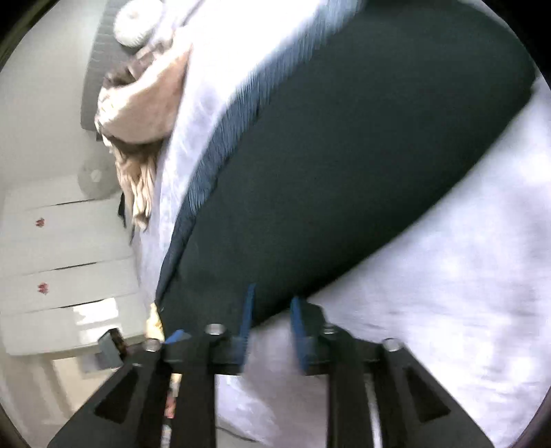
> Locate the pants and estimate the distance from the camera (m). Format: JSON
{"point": [344, 165], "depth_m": 0.084}
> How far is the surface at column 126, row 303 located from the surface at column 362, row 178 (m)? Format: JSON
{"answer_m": 2.169}
